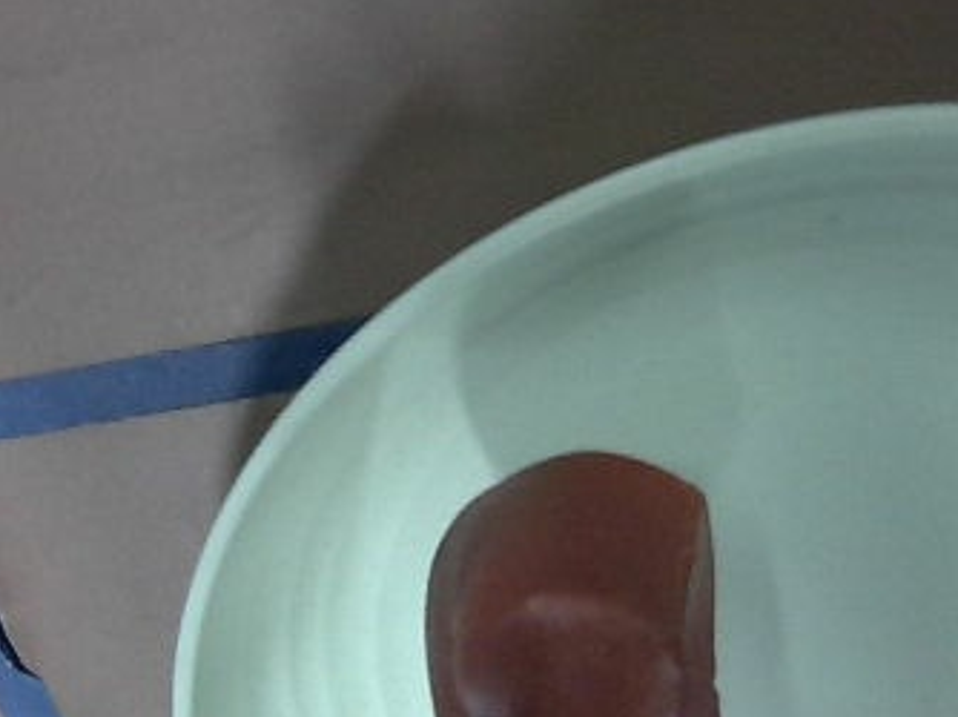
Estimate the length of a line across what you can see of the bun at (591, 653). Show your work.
Actual size ≈ 3.3 cm
Endpoints: (432, 674), (713, 638)
Size in pixels = √((713 − 432)² + (674 − 638)²) = 283 px
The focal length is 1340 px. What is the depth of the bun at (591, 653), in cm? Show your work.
Distance from the camera = focal length × actual size ÷ size in pixels = 1340 × 3.3 ÷ 283 = 15.6 cm
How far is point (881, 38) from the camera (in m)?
0.189
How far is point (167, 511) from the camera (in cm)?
23.0
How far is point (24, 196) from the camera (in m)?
0.204
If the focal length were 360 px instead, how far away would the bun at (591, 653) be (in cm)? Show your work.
Distance from the camera = focal length × actual size ÷ size in pixels = 360 × 3.3 ÷ 283 = 4.2 cm
